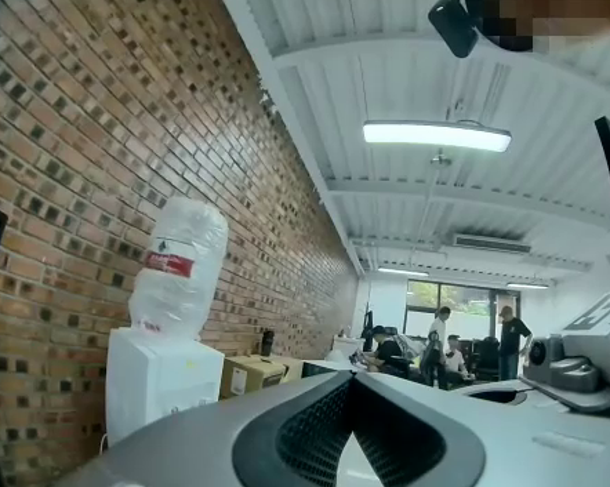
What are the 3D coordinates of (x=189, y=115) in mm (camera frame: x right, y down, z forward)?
(-571, -624, 926)

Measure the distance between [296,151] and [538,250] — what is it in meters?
4.623

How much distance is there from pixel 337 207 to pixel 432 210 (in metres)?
1.527

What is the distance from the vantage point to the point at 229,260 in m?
1.279

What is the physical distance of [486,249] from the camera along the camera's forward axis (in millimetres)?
2525

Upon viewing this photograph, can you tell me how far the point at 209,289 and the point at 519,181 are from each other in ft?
10.328

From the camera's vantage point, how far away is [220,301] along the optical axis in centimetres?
120.6

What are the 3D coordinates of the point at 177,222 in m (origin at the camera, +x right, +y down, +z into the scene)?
(-0.394, -0.071, 0.625)

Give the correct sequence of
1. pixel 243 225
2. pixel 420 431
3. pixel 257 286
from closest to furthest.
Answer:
pixel 420 431
pixel 243 225
pixel 257 286

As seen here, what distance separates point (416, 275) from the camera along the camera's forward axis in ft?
13.808

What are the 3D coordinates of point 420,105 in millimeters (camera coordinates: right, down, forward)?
(962, -1296, 1561)

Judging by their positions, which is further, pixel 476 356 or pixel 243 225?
pixel 476 356

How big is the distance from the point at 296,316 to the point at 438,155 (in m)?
2.127

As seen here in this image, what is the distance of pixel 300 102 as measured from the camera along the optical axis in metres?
1.927

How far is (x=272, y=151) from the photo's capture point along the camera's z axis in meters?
1.593

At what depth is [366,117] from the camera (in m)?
1.882

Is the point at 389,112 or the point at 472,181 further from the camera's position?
the point at 472,181

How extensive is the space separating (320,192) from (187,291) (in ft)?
6.943

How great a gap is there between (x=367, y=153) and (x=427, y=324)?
3.868 metres

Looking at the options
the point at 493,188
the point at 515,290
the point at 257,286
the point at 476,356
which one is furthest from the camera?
the point at 515,290

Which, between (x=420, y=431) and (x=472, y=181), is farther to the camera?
(x=472, y=181)

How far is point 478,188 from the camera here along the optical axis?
6.803ft

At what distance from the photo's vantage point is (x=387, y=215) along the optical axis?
3271 mm
